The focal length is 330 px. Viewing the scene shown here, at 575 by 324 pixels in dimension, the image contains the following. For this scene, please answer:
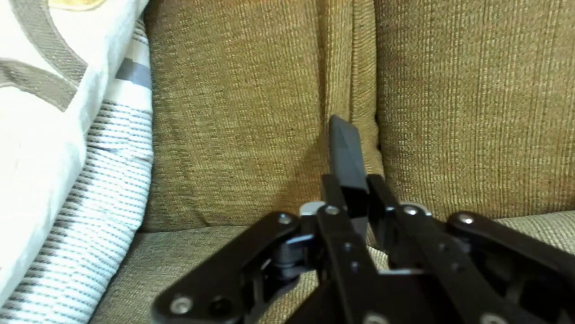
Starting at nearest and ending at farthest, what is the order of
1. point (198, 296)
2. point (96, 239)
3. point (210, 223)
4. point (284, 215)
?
point (198, 296) < point (284, 215) < point (96, 239) < point (210, 223)

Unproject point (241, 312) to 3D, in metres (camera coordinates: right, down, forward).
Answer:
(-0.012, 0.039, 0.086)

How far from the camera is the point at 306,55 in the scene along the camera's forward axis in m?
0.315

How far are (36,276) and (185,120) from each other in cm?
20.6

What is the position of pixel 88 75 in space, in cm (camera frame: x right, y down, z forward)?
(-14.8, -6.5, 24.3)

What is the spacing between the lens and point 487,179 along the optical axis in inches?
13.09

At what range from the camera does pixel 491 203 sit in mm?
340

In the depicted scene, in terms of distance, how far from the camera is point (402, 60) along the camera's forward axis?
1.076 feet

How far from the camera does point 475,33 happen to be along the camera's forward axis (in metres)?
0.291

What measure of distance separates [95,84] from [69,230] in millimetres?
157

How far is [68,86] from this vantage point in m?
0.237

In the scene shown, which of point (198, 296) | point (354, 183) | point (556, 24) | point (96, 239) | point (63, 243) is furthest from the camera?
point (96, 239)

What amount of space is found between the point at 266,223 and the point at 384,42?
11.02 inches

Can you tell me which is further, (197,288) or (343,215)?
(343,215)

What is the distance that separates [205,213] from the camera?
17.23 inches

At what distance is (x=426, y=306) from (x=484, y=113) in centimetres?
28.5

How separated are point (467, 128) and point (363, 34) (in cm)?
13.7

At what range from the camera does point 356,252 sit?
0.095m

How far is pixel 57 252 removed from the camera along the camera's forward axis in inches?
12.31

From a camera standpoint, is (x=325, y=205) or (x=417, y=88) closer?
(x=325, y=205)

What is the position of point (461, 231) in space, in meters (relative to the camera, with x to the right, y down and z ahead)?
(0.060, 0.023, 0.114)

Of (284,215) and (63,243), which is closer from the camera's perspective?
(284,215)

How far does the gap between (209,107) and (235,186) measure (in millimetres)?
98
